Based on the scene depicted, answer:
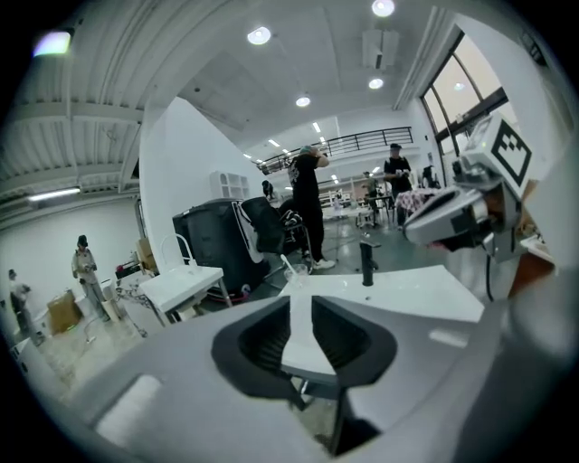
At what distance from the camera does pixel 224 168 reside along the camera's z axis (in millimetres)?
2848

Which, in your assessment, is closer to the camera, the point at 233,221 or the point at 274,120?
the point at 233,221

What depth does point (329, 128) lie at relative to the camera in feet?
18.527

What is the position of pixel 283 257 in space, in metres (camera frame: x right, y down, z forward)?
(-0.062, 0.135, 0.627)

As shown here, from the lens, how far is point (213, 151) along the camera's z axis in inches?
101.22

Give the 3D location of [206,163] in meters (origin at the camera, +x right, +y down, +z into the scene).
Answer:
(-1.878, -1.361, 2.382)

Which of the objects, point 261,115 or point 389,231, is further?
point 261,115

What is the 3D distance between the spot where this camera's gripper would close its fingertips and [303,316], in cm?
39.0

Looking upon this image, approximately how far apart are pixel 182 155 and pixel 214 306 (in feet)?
8.249

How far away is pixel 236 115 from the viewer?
15.930 feet

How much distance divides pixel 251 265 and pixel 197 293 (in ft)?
2.586

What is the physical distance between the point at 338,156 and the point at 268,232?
5.358 metres

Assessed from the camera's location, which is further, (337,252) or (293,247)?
(337,252)

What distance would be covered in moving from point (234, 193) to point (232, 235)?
1.918 metres

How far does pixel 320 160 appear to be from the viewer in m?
1.469

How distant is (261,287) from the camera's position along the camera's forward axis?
149.1cm

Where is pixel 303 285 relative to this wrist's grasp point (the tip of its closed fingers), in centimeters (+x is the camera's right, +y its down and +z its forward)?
(1.9, 18.6, 43.9)

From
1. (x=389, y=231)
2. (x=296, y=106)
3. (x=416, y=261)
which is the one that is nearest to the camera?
(x=416, y=261)

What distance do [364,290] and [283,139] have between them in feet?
25.612

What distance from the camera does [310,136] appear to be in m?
6.104

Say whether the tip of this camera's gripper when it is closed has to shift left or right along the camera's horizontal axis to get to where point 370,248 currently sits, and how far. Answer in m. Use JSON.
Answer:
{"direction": "right", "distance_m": 0.256}

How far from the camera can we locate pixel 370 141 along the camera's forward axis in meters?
4.936

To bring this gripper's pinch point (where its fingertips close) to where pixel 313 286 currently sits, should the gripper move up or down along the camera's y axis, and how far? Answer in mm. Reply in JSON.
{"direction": "down", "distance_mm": 196}

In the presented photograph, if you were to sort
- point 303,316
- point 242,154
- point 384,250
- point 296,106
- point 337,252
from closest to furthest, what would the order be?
1. point 303,316
2. point 384,250
3. point 337,252
4. point 242,154
5. point 296,106

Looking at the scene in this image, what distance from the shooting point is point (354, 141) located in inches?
204.81

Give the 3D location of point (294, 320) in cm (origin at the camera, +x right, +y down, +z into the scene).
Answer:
(-0.9, 30.7, 40.4)

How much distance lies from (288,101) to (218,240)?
641.0 cm
